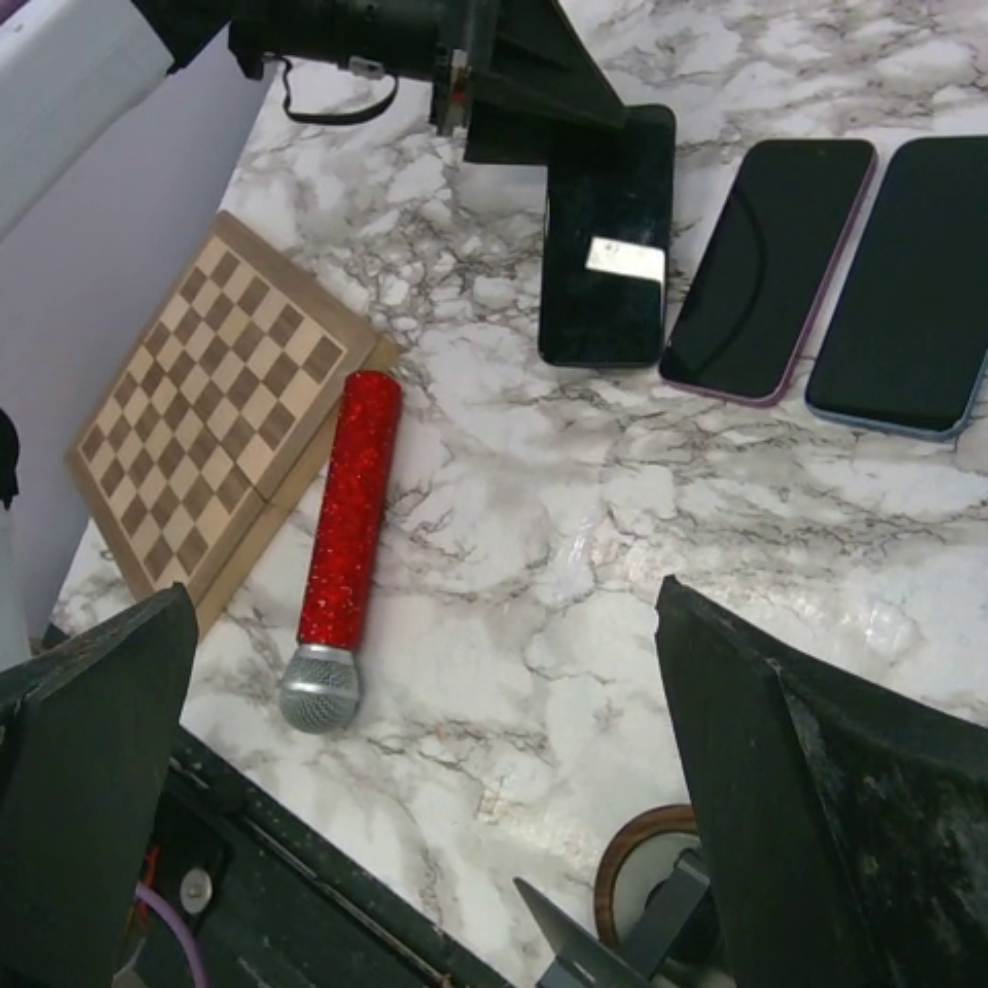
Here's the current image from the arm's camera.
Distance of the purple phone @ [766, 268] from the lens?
42 cm.

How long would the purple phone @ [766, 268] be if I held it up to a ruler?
14 cm.

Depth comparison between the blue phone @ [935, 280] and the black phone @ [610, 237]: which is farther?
The black phone.

